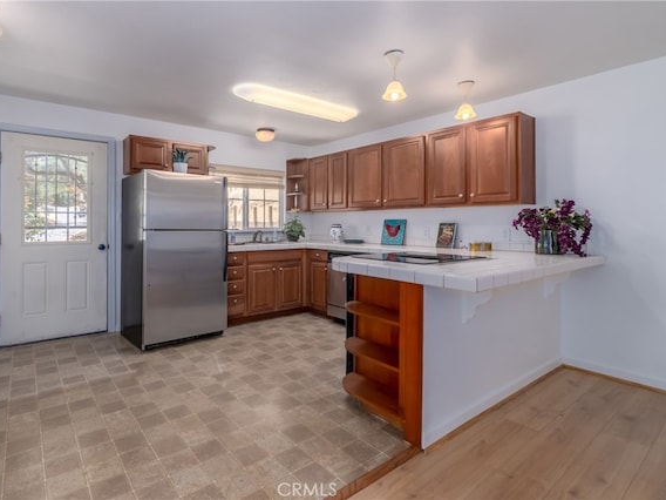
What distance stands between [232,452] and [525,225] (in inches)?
103

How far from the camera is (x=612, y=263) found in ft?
9.31

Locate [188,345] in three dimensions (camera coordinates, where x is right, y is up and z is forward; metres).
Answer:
(-1.40, -0.92, 3.59)

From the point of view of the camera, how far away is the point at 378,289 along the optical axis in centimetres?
231

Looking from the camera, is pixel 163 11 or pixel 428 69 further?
pixel 428 69

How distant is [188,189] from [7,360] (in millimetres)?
2084

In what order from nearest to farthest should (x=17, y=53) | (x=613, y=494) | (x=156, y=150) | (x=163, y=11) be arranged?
(x=613, y=494)
(x=163, y=11)
(x=17, y=53)
(x=156, y=150)

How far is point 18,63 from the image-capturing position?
271cm

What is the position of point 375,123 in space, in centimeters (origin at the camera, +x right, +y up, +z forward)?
(49, 146, 431)

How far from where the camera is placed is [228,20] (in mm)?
2123

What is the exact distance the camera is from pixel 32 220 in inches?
141

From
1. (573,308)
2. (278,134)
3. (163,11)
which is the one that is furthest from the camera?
(278,134)

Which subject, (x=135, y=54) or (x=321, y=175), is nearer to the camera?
(x=135, y=54)

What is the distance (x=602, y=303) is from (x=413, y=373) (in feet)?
6.49

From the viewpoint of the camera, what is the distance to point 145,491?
159 centimetres

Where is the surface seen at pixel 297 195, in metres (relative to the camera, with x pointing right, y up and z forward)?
(-0.52, 0.79, 5.36)

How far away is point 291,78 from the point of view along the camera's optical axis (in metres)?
2.94

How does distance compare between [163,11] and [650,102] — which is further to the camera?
[650,102]

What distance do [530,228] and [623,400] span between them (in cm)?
132

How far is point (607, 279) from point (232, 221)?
4.10 metres

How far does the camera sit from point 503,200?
3150 millimetres

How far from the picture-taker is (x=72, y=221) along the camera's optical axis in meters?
3.78

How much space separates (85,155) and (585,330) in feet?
16.2
